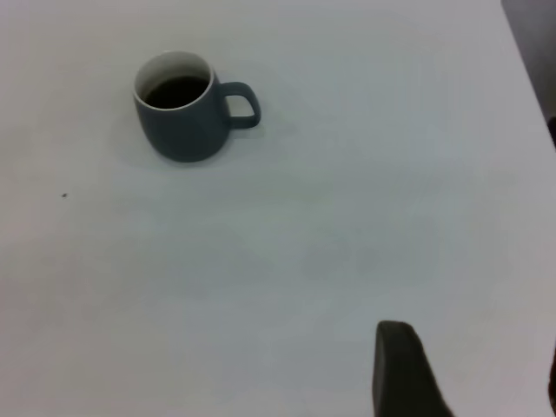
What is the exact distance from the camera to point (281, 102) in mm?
626

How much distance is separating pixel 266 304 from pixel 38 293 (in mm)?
222

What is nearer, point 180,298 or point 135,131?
point 180,298

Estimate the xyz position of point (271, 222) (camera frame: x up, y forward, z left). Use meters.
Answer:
(-0.010, 0.544, 0.002)

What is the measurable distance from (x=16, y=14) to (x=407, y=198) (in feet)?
1.905

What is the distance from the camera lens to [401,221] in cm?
53.7

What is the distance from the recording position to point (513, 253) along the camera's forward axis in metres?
0.513

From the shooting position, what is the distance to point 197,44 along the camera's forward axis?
68.2cm

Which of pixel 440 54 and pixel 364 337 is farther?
pixel 440 54

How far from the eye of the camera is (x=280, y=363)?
47.0cm

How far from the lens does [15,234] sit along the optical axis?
551 mm

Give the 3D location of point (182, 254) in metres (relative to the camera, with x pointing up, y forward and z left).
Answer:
(-0.041, 0.530, 0.092)

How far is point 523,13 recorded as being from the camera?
0.910 meters

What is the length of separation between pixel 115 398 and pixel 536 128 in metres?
0.513

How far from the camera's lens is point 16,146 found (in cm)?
61.0

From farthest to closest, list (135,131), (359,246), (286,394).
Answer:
(135,131) > (359,246) > (286,394)

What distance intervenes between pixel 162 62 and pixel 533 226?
0.419 meters

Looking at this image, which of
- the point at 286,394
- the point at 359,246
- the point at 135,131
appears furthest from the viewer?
the point at 135,131

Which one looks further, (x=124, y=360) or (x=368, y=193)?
(x=368, y=193)

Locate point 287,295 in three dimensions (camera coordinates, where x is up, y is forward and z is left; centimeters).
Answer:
(-7.9, 50.2, -1.3)

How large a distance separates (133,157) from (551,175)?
449 millimetres

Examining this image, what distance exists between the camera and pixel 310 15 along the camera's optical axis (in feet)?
2.301

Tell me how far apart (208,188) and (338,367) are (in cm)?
23.0
